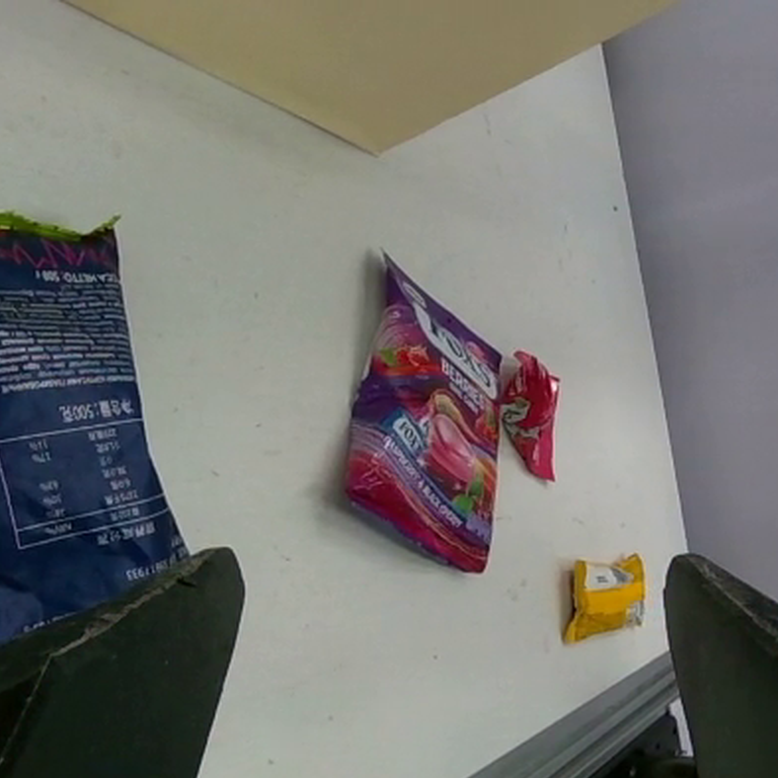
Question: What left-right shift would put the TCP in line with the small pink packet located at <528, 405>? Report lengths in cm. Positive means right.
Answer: +4.0

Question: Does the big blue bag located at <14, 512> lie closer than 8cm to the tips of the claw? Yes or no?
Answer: No

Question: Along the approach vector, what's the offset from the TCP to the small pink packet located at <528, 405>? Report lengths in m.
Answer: 0.316

